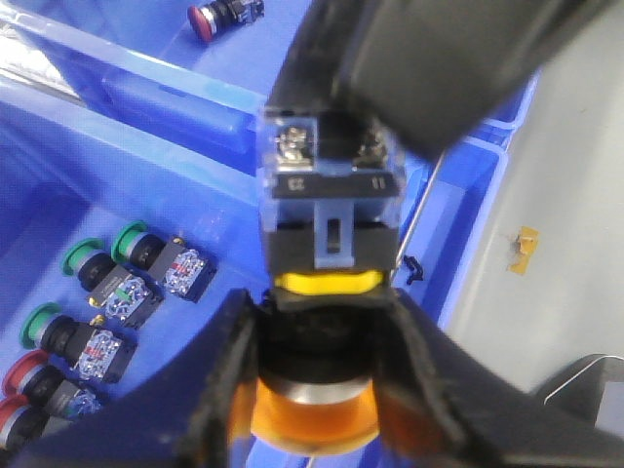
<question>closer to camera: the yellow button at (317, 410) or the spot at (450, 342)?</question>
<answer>spot at (450, 342)</answer>
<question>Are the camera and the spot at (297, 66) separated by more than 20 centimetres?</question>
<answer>Nope</answer>
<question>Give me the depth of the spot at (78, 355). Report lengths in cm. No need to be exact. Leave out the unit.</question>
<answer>35</answer>
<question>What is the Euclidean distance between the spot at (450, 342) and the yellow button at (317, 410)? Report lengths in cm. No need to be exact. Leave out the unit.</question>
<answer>4</answer>
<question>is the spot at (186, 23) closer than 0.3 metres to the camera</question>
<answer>Nope</answer>
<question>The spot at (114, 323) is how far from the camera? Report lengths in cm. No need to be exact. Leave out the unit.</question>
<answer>38</answer>
